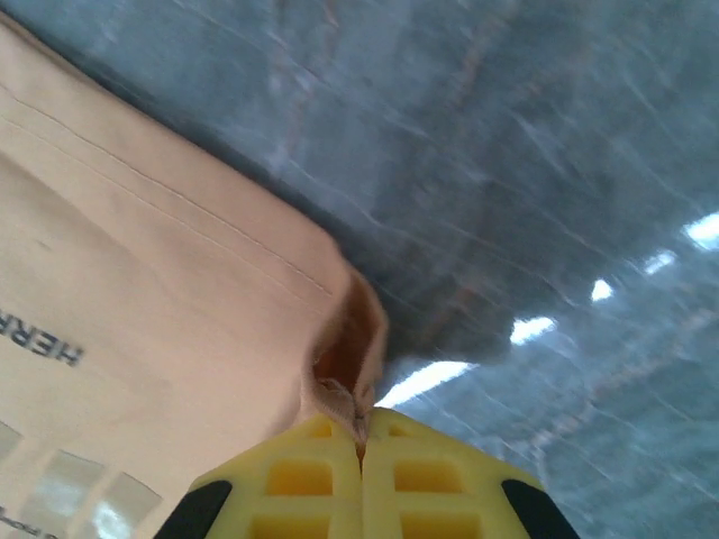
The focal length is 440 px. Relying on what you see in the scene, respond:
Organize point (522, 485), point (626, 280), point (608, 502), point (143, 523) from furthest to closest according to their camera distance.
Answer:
point (143, 523), point (608, 502), point (626, 280), point (522, 485)

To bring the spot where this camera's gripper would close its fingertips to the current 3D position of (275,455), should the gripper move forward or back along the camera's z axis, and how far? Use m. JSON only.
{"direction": "back", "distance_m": 0.023}

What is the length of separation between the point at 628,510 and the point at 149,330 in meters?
0.13

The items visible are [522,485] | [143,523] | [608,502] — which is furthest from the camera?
[143,523]

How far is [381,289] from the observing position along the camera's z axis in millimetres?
98

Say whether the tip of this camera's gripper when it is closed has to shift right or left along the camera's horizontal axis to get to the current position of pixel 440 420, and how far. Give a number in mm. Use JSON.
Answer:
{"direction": "right", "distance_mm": 19}

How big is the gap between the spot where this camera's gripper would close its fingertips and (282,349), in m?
0.03

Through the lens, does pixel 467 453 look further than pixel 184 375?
No

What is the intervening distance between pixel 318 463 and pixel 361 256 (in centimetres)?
4.3

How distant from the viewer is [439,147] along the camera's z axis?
0.272ft

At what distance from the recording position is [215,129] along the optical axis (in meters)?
0.09

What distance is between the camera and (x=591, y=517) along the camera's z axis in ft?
0.36

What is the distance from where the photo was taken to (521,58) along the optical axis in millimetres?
74

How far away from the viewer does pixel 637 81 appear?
0.07 m

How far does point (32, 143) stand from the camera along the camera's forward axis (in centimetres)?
9.9

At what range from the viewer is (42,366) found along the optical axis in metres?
0.12

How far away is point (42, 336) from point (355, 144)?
0.10 metres

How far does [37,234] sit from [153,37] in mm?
57

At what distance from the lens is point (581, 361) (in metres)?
0.09

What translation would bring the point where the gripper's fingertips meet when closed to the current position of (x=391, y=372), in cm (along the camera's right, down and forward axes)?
(0.6, -0.9, 1.4)

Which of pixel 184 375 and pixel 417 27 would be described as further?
pixel 184 375

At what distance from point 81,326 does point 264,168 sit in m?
0.07

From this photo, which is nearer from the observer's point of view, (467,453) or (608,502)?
(467,453)

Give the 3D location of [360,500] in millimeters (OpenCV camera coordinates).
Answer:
(-1, 32, 59)

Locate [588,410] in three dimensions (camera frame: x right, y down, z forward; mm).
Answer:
(51, 33, 99)

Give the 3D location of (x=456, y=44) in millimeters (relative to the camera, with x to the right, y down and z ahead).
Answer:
(16, -38, 75)
